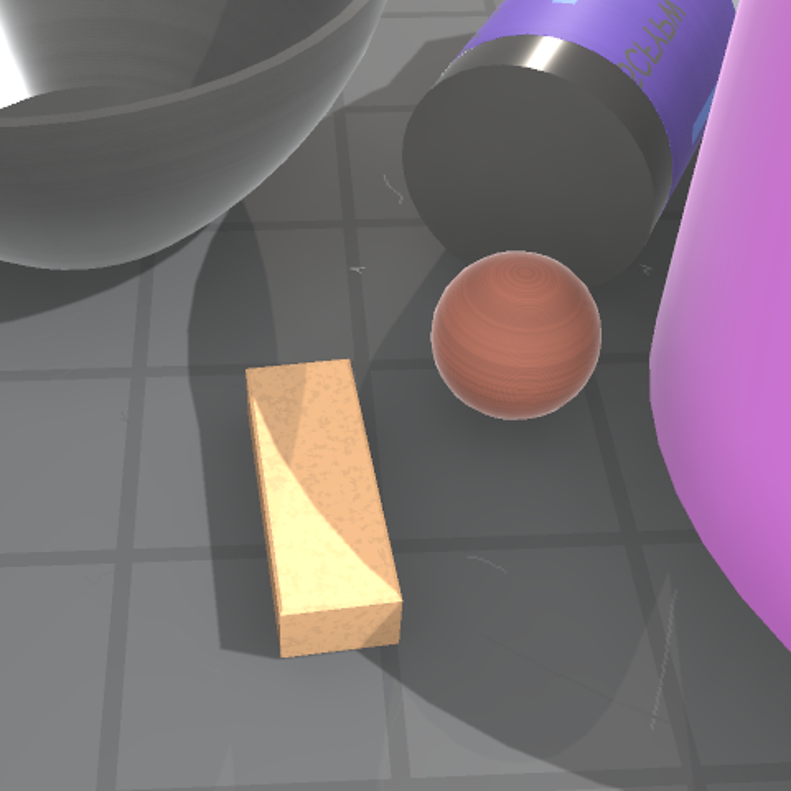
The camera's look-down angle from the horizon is 47°.
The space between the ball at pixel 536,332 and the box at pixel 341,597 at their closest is 20mm.
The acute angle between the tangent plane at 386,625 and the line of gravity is 0°.
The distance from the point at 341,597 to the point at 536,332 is 74mm.
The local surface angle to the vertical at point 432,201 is 0°.
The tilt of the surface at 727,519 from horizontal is 89°.
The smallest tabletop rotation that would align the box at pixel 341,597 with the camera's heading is 13°.
